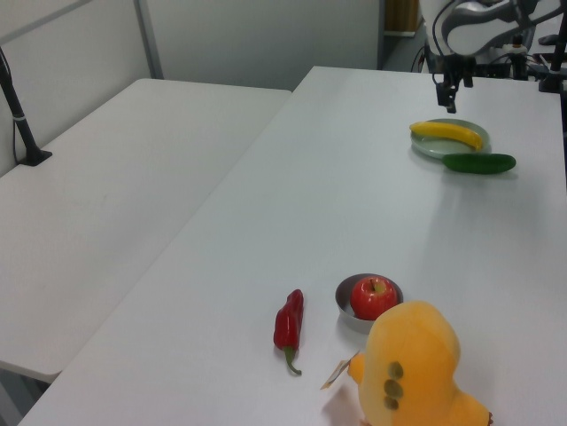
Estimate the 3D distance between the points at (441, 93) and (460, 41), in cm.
22.9
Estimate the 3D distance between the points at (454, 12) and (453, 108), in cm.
30.7
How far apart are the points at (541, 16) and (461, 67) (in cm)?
28.0
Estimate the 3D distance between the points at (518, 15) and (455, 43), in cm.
12.2
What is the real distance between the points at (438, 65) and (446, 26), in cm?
20.1
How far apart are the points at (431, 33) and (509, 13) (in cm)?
22.4
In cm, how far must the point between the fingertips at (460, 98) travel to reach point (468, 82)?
4.7
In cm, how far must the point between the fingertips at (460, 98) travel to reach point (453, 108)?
5.2
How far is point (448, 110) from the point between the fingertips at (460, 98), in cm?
5.6
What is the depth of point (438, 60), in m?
1.23
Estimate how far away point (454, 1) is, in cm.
110.1
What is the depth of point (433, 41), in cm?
118.3
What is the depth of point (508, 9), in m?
0.96
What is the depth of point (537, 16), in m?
0.95
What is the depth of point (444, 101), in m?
1.28
